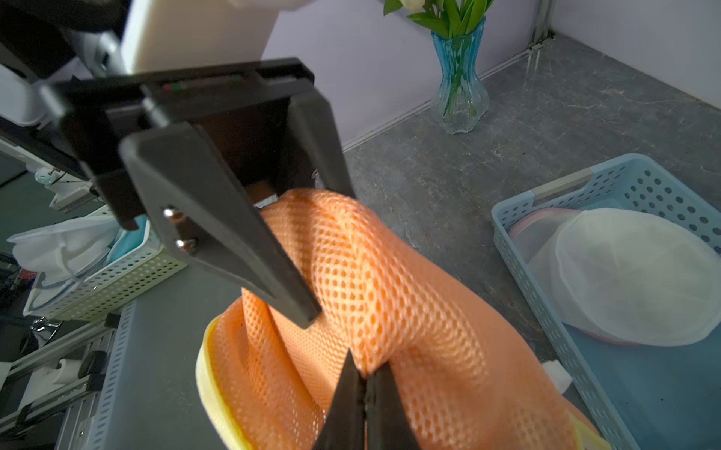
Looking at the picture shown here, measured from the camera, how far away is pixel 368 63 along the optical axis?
1.895 feet

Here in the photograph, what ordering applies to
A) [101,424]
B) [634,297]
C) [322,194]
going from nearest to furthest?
[322,194]
[634,297]
[101,424]

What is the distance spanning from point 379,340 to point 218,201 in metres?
0.071

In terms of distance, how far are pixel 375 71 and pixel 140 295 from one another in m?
0.752

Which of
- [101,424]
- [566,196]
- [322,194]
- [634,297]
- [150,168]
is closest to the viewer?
[150,168]

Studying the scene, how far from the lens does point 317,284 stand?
94 millimetres

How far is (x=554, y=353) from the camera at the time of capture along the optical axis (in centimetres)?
33.3

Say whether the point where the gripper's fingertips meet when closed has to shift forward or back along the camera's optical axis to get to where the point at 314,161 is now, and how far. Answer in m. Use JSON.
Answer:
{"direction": "forward", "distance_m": 0.025}

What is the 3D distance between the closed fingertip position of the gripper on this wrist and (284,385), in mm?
47

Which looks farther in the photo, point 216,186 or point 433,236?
point 433,236

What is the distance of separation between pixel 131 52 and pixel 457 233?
447 mm

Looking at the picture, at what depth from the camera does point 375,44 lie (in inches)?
21.82

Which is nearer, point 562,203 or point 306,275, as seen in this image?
point 306,275

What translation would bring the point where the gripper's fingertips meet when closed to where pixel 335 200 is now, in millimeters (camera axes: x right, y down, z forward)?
(-12, -58, 11)

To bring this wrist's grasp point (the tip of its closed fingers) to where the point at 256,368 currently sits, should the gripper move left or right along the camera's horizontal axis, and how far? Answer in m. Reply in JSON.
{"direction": "left", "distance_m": 0.051}

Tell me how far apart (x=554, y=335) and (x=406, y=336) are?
0.335m

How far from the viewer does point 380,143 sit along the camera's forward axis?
62.9 cm

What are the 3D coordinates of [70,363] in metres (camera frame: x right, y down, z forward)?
(-0.641, 0.298, 0.554)

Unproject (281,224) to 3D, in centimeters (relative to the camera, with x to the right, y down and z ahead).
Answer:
(-3.6, 0.2, 11.2)

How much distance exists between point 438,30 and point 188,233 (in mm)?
458

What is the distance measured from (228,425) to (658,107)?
72.4 centimetres

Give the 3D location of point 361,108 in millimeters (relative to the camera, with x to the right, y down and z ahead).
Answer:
(-3, -263, 646)

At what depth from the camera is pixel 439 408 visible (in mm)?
82

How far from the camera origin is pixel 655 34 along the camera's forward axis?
17.94 inches

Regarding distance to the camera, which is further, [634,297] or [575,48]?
[575,48]

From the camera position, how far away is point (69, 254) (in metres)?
0.489

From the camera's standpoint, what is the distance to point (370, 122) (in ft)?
2.233
